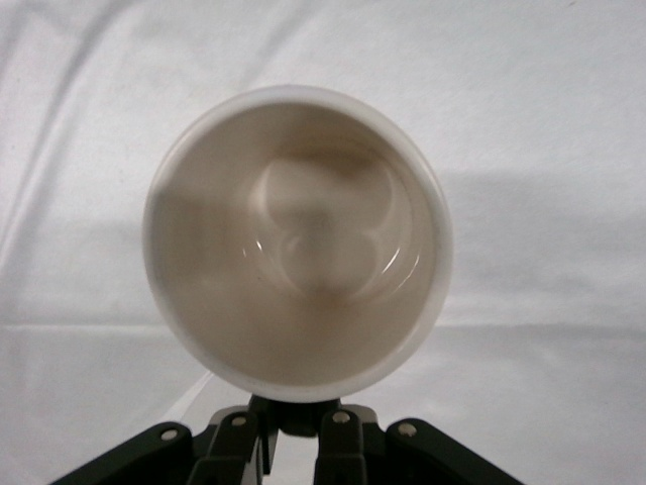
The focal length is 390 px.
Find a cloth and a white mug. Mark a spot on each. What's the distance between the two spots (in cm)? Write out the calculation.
Cloth: at (519, 96), depth ≈ 29.7 cm
White mug: at (299, 247), depth ≈ 19.1 cm
Offset in the image plane ≈ 19.8 cm
Depth offset = 29.7 - 19.1 = 10.6 cm
Distance = sqrt(offset in the image plane^2 + depth offset^2) = sqrt(19.8^2 + 10.6^2) = 22.5 cm
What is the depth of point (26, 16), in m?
0.34
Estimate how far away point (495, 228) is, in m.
0.31
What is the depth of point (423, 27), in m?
0.30
